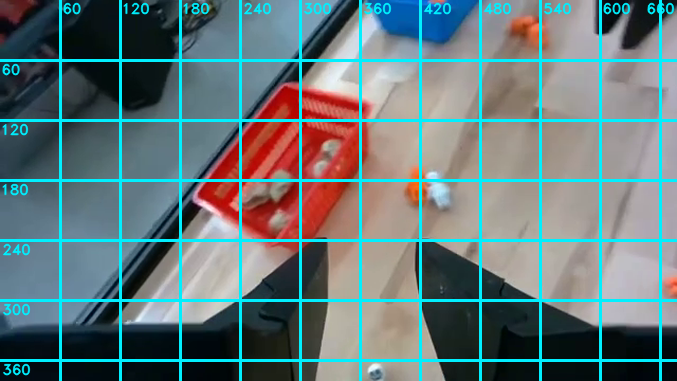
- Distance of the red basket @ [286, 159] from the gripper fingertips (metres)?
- ~0.28 m
